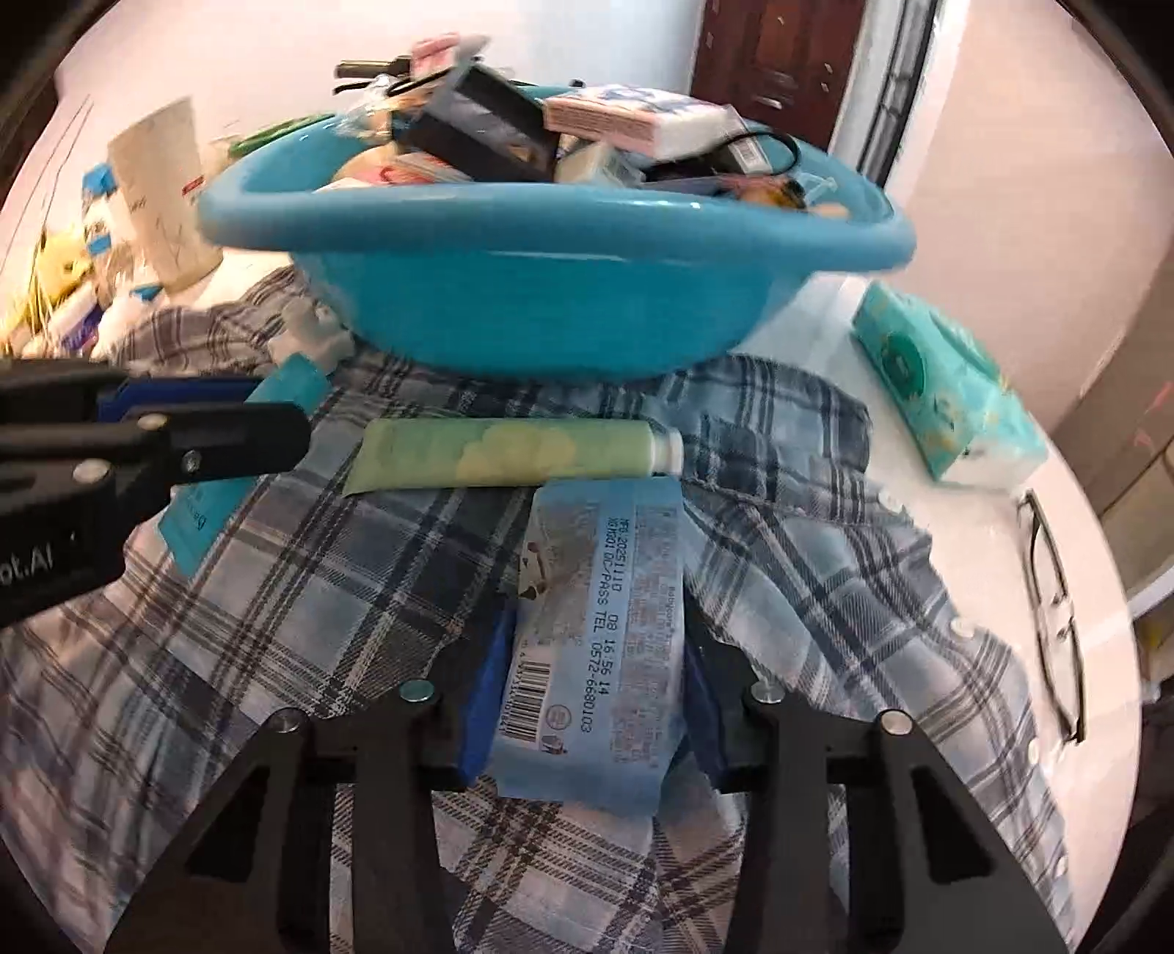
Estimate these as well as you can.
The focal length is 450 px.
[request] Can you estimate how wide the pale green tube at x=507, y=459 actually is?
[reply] 0.022 m
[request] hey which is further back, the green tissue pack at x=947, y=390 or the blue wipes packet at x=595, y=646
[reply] the green tissue pack
